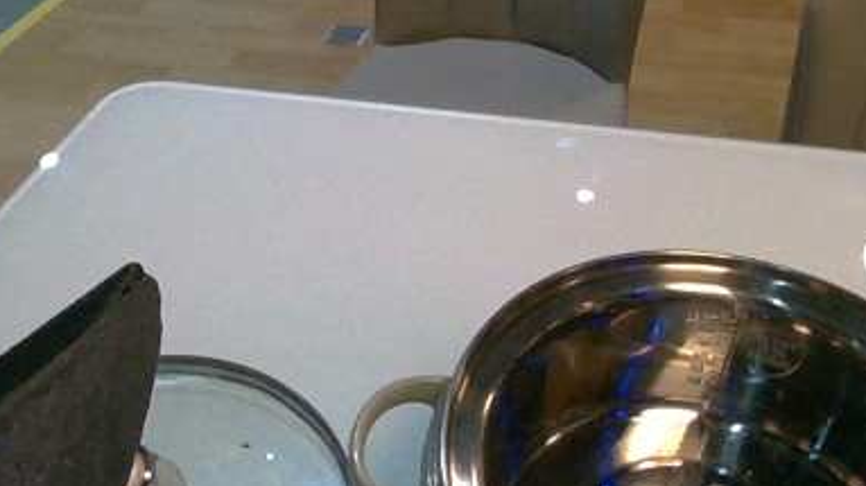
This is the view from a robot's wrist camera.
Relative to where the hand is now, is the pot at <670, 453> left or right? right
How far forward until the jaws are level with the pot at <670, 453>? 220 millimeters
